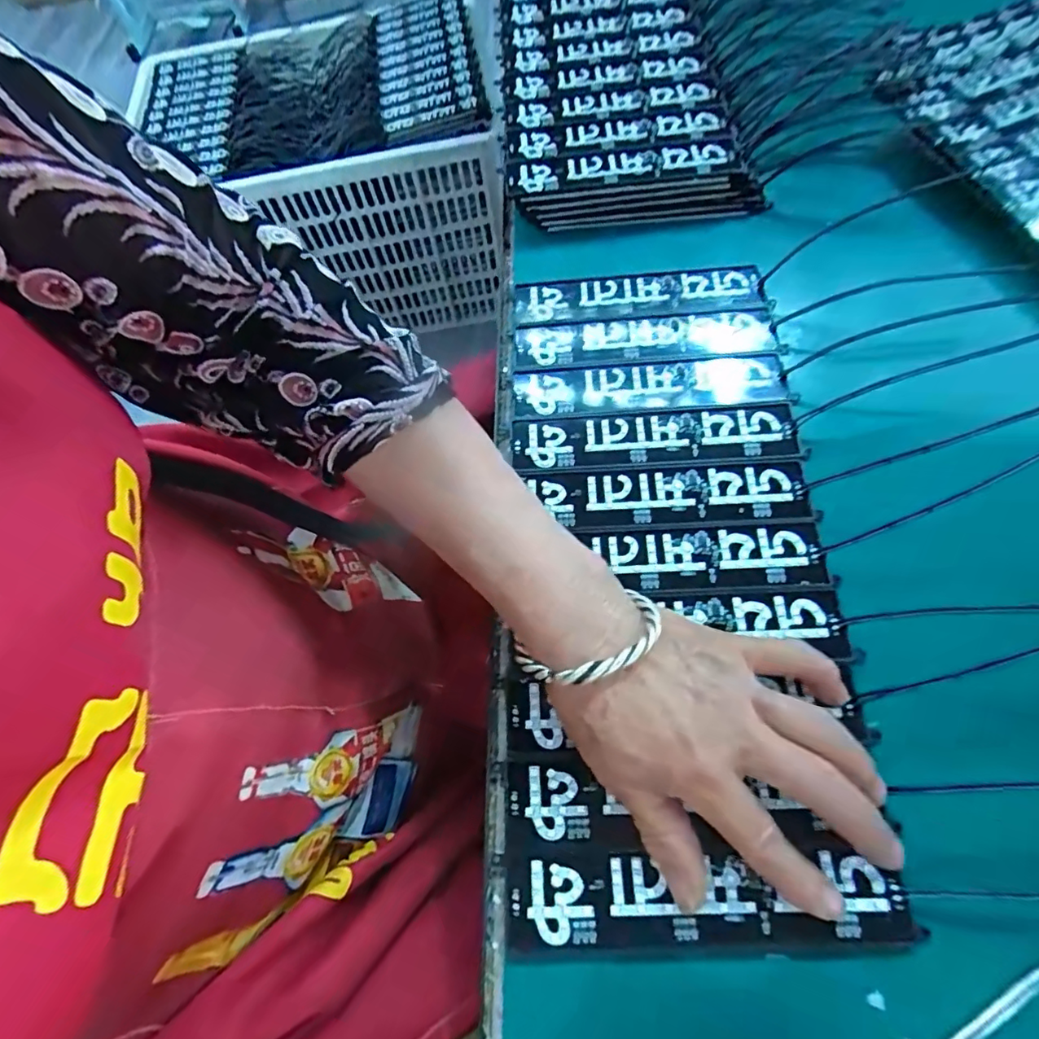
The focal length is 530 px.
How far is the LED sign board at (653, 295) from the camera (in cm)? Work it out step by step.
Edge pixels: (513, 304), (760, 286)
True size ≈ 17.3 cm
Size in pixels = √((760 − 513)² + (304 − 286)²) = 248 px
Depth = focal length × true size / size in pixels = 530 × 17.3 / 248 = 37.0 cm
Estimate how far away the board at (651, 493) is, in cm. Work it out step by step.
Edge pixels: (542, 502), (806, 490)
True size ≈ 15.5 cm
Size in pixels = √((806 − 542)² + (502 − 490)²) = 264 px
Depth = focal length × true size / size in pixels = 530 × 15.5 / 264 = 31.1 cm
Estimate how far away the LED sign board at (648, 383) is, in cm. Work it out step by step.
Edge pixels: (513, 397), (780, 378)
True size ≈ 17.5 cm
Size in pixels = √((780 − 513)² + (397 − 378)²) = 268 px
Depth = focal length × true size / size in pixels = 530 × 17.5 / 268 = 34.6 cm
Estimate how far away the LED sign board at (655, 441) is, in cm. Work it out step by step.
Edge pixels: (510, 445), (797, 430)
True size ≈ 17.7 cm
Size in pixels = √((797 − 510)² + (445 − 430)²) = 287 px
Depth = focal length × true size / size in pixels = 530 × 17.7 / 287 = 32.7 cm
